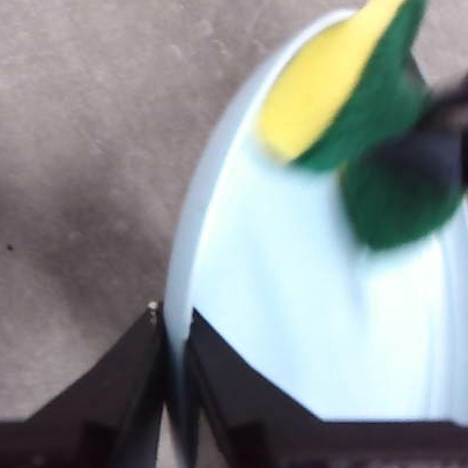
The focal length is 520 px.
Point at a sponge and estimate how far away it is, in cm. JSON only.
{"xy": [346, 95], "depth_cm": 16.4}
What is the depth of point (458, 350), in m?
0.25
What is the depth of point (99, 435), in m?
0.07
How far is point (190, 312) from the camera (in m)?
0.11
